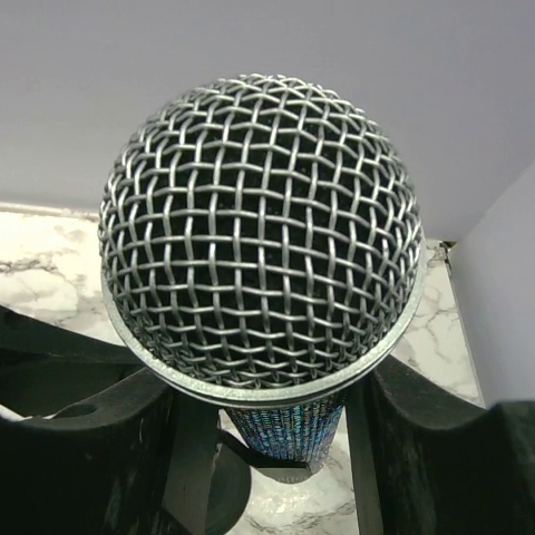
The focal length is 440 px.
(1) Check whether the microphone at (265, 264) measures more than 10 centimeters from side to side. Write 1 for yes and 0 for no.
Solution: 0
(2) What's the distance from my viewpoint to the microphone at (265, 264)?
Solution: 0.067 meters.
